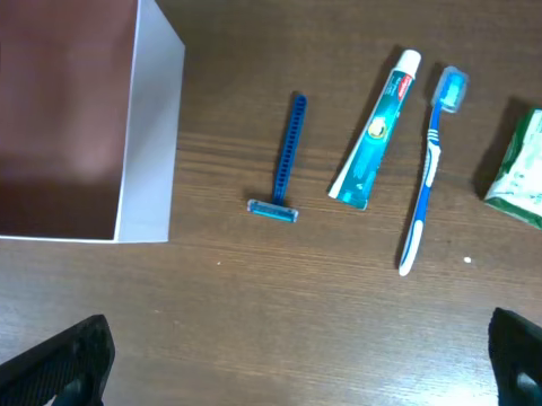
**Suppose a caption reads 'the green packet at 532,190 appears on the right side of the toothpaste tube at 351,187'. Is the caption correct? Return JSON.**
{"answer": "yes"}

**From the camera's view, which side of the green packet at 532,190 should I push, right or left, to slide it away from the toothpaste tube? Return JSON.**
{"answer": "left"}

